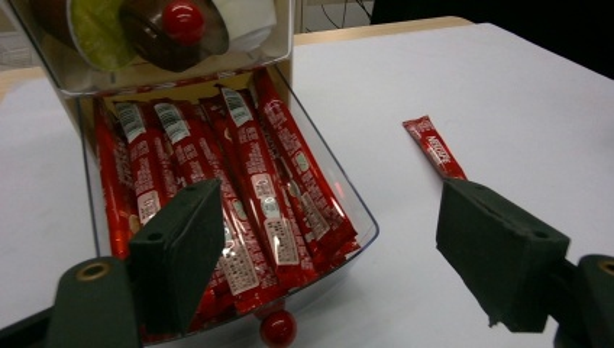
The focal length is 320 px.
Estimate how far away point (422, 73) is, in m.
0.405
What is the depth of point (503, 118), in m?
0.340
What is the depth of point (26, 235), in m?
0.210
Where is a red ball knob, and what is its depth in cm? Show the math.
Position in the image: (278, 325)
Endpoints: (259, 329), (296, 329)
Size in pixels = 296 - 259 = 37 px
Physical size ≈ 1.7 cm
Depth = focal length * physical size / size in pixels = 320 * 1.7 / 37 = 14.7 cm
